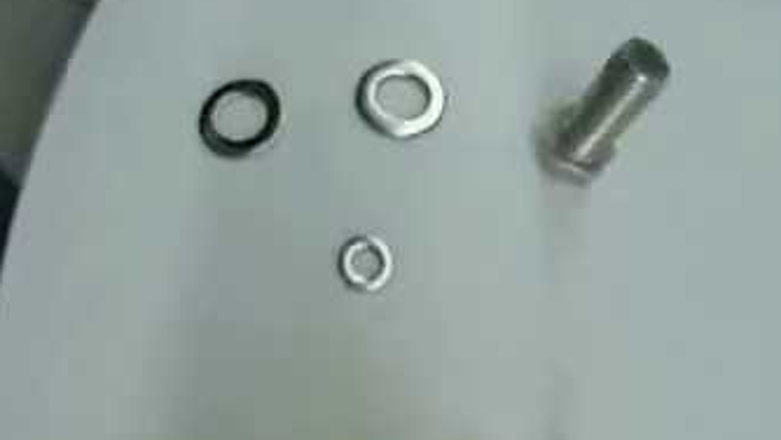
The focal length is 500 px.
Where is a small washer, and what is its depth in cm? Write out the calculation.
Pixel: (396, 127)
Edges: (358, 100), (445, 100)
Apparent span = 445 − 358 = 87 px
True span ≈ 3.5 cm
Depth = focal length × true span / apparent span = 500 × 3.5 / 87 = 20.1 cm
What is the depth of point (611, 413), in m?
0.166
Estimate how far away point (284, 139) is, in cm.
18.6
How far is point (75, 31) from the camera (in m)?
0.221
